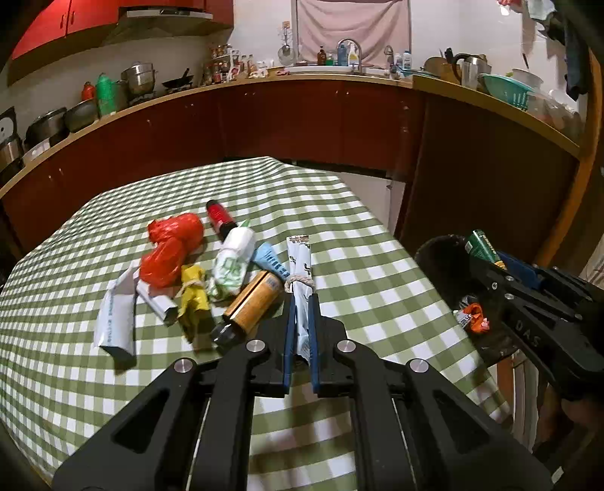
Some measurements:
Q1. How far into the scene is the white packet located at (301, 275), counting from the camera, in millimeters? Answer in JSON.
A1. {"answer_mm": 136}

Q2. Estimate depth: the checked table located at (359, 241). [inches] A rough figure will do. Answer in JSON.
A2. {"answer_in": 9}

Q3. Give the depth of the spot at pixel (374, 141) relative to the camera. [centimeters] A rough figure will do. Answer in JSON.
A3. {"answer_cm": 153}

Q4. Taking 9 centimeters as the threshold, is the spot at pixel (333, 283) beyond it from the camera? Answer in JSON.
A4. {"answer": true}

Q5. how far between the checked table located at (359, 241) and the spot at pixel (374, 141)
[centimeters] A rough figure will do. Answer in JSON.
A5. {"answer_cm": 156}

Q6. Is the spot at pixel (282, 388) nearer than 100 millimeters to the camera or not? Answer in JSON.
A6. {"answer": true}

